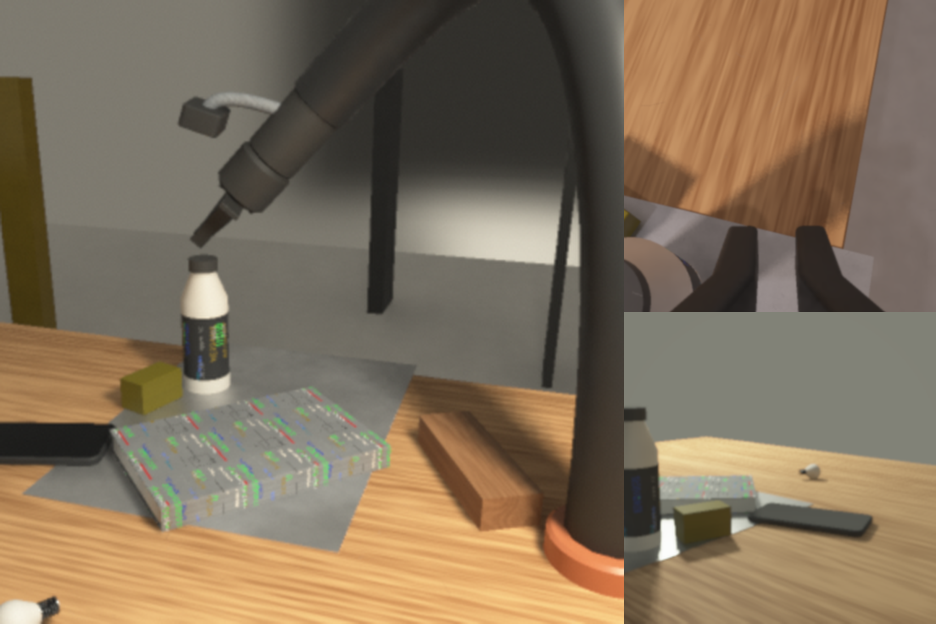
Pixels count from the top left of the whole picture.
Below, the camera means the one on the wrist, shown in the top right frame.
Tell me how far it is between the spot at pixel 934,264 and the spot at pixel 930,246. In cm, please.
5.1 centimetres.

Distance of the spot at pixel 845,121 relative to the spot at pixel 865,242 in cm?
95.5 centimetres.

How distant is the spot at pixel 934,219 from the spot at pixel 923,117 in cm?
33.4 centimetres.

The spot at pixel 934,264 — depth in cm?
119.7 centimetres.

